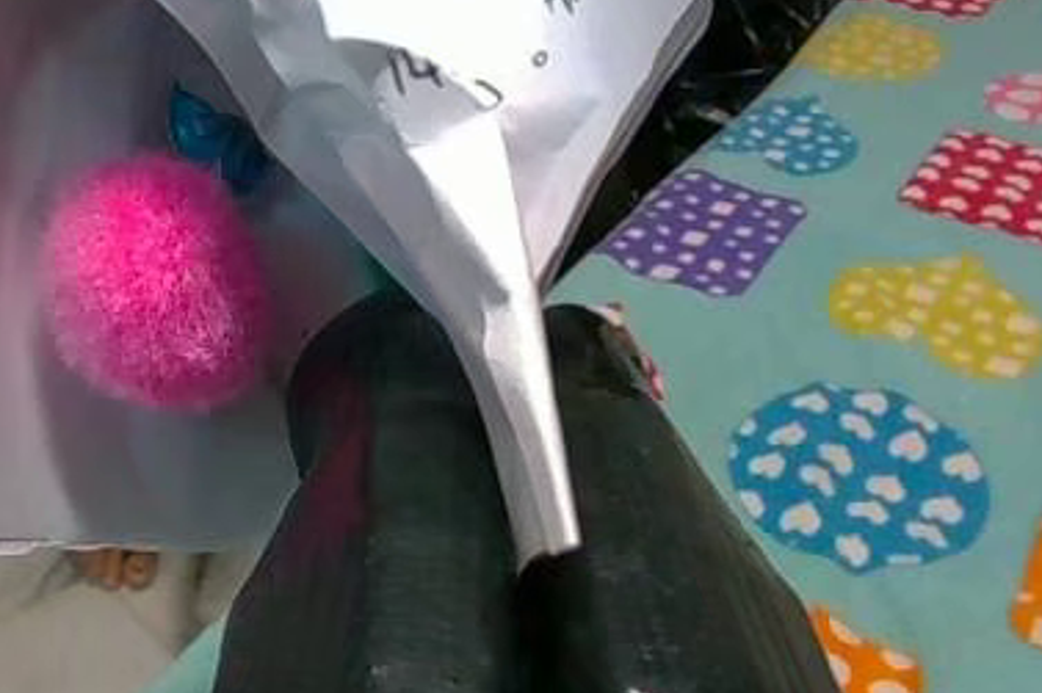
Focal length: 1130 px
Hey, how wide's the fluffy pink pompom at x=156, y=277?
I'd say 1.9 cm.

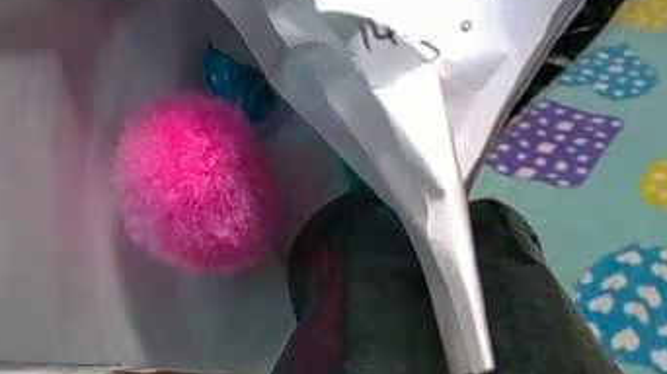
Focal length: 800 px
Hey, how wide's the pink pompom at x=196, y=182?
I'd say 2.0 cm.

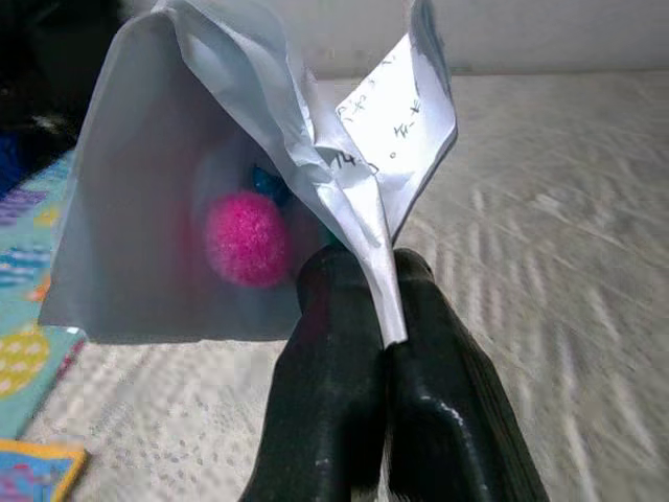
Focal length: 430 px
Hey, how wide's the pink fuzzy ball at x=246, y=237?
I'd say 2.0 cm.

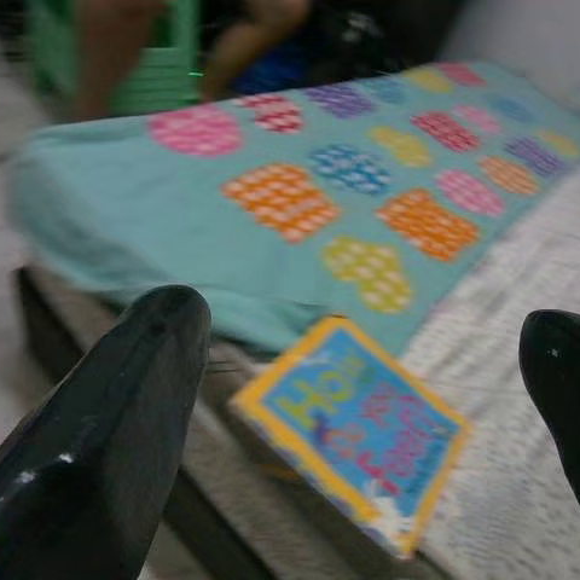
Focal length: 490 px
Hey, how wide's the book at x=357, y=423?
I'd say 18.5 cm.

